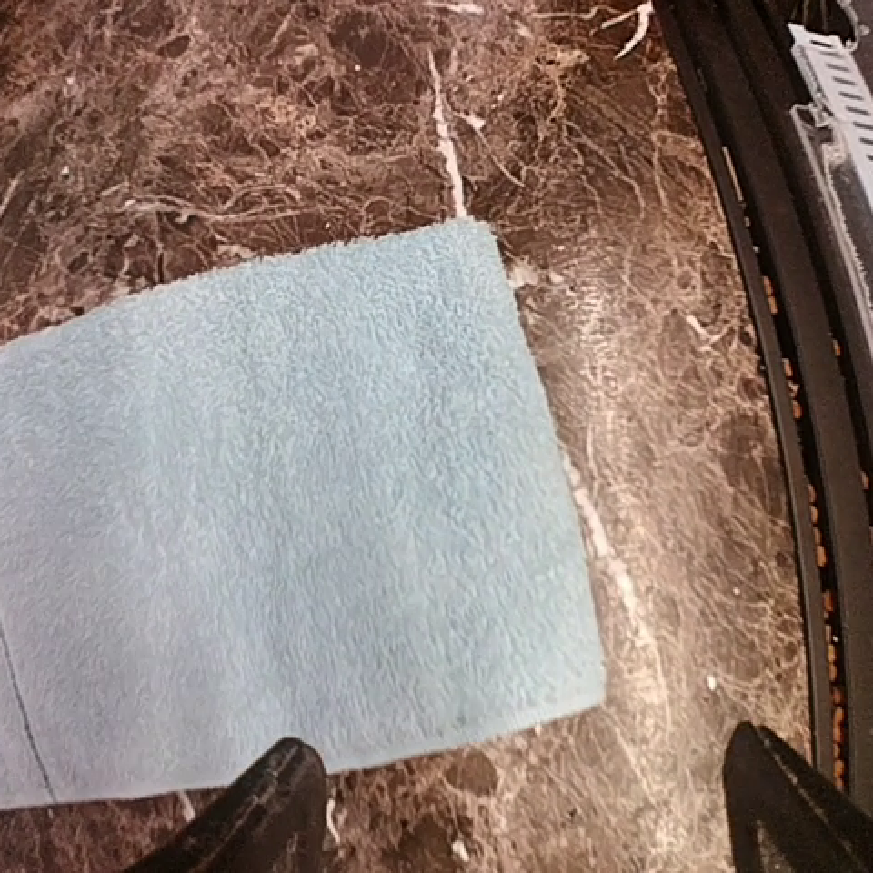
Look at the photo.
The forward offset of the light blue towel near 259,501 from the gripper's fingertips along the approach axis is 9.3 cm.
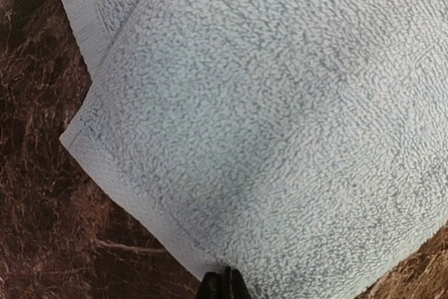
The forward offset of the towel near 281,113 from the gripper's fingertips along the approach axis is 1.8 cm.
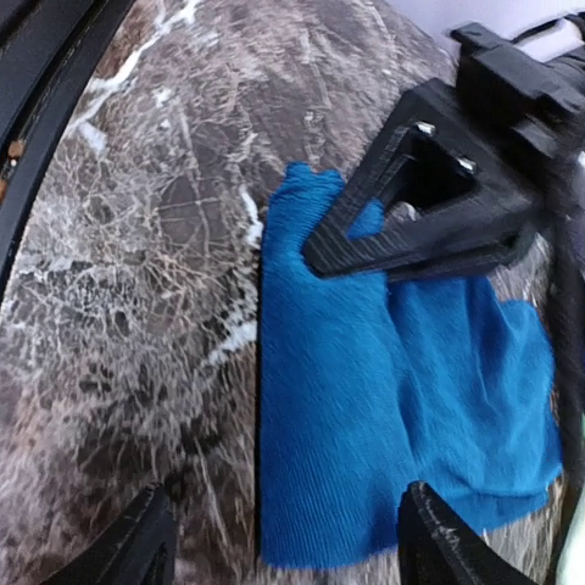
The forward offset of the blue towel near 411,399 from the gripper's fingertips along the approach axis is 5.8 cm.
